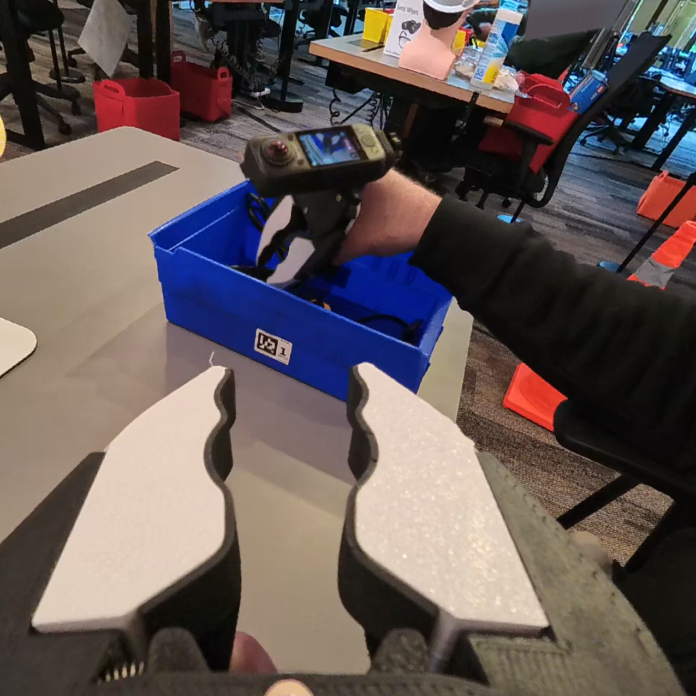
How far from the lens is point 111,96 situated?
249.3 cm

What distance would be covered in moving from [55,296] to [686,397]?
2.010 ft

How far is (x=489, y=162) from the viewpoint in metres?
2.256

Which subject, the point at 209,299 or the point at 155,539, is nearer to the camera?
the point at 155,539

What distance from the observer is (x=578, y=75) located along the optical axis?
9.016ft

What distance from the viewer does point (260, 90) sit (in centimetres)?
408.7

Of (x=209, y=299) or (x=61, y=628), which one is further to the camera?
(x=209, y=299)

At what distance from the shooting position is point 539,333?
0.422 metres

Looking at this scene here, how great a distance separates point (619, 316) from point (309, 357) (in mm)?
268

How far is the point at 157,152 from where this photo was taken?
2.791 feet

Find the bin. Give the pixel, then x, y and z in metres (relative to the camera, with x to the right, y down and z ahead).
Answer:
[312,329], at (-0.036, -0.014, 0.411)

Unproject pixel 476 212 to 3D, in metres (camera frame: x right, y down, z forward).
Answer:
(0.108, -0.114, 0.424)

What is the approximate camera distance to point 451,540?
7.2cm

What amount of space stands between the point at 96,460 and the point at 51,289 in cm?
49.0

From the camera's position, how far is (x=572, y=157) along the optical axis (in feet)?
17.658

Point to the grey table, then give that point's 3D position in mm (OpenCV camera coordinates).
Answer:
[85,289], at (-306, -65, 486)

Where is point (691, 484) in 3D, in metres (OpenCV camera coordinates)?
(0.291, 0.122, 0.408)

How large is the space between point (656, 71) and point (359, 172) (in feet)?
21.922
